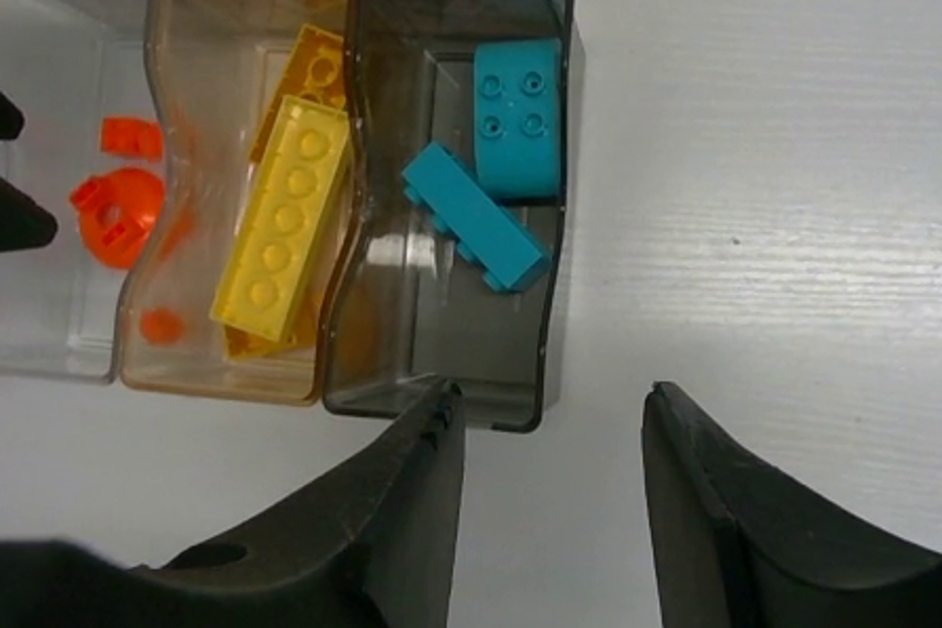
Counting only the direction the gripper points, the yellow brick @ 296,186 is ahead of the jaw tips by 6.6 inches.
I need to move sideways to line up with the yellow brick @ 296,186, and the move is 4.1 inches left.
